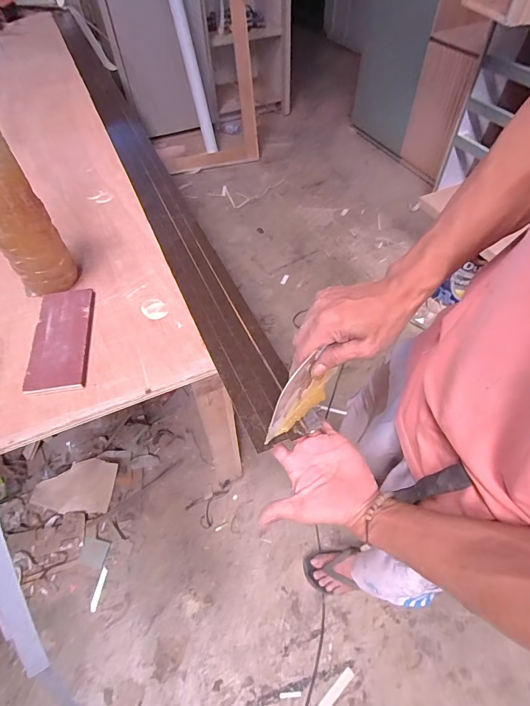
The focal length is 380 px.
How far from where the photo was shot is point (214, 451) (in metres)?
1.068

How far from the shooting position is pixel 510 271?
11.30 inches

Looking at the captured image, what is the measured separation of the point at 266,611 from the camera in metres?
1.071

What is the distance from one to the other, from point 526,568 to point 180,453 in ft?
3.797

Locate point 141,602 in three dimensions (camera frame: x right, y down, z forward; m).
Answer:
(-0.356, 0.717, 1.095)

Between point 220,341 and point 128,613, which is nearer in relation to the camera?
point 220,341

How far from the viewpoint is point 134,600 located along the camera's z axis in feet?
3.600

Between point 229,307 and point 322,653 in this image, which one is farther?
point 322,653

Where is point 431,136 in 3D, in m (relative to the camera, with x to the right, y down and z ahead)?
(0.937, -1.215, 2.139)

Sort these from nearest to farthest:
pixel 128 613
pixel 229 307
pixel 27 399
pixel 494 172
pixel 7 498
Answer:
1. pixel 494 172
2. pixel 27 399
3. pixel 229 307
4. pixel 128 613
5. pixel 7 498

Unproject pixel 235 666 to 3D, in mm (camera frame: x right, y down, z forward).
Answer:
(-78, 826, 1003)

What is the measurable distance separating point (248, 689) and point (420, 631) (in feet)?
1.550

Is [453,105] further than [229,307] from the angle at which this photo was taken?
Yes

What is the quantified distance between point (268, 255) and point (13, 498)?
1.502 metres

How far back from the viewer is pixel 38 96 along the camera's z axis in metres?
1.144

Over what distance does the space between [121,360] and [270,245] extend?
64.48 inches

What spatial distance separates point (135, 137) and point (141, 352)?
71.6 centimetres

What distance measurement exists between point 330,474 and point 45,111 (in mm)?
1244

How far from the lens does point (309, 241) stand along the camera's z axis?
2084 mm

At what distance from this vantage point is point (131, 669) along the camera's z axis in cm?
100.2

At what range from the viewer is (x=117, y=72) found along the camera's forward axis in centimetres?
211.5

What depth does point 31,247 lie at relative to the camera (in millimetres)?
549

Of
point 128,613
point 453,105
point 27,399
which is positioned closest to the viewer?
point 27,399
